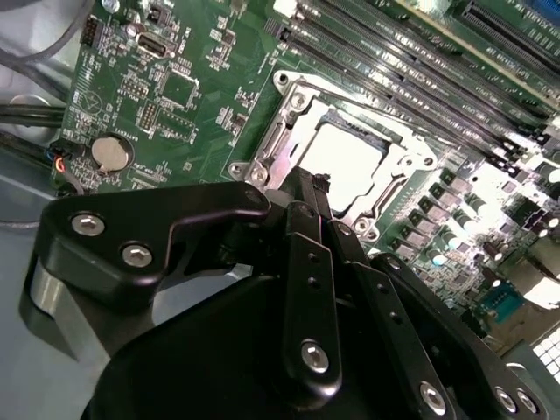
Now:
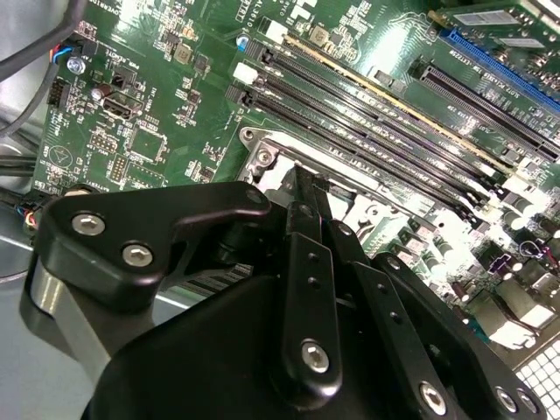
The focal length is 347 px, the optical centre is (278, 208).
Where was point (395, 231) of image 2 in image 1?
[427, 186]
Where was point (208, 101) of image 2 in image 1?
[243, 42]
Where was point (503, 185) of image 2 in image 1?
[544, 131]
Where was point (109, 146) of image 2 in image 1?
[140, 91]
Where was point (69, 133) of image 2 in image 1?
[100, 77]
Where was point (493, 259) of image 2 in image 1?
[528, 215]
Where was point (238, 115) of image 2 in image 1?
[272, 58]
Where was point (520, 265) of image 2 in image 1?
[556, 221]
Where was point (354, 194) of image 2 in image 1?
[388, 143]
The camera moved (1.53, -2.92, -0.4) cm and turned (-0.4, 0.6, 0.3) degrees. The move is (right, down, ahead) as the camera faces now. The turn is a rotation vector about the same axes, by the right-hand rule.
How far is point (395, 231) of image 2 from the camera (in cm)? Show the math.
Same point in image 1: (427, 186)
Lens distortion: small
With the camera's turn undone = (427, 186) rotated by (0.4, -0.6, -0.3) degrees = (423, 183)
Parallax in y = 183 - 231 = -48 px
Pixels from centre = 183 - 208 = -25 px
Depth = (focal length × move down - pixels from centre × move ahead) / parallax = (347 × (-2.92) - (-25) × (-0.4)) / (-48) = (-1013.24 - 10) / (-48) = -1023.24 / (-48) = 21.3 cm
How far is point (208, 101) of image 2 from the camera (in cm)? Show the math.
Same point in image 1: (243, 42)
Lens distortion: small
With the camera's turn undone = (243, 42) rotated by (0.4, -0.6, -0.3) degrees = (238, 39)
Parallax in y = 39 - 101 = -62 px
Pixels from centre = 39 - 208 = -169 px
Depth = (focal length × move down - pixels from centre × move ahead) / parallax = (347 × (-2.92) - (-169) × (-0.4)) / (-62) = (-1013.24 - 67.6) / (-62) = -1080.84 / (-62) = 17.4 cm
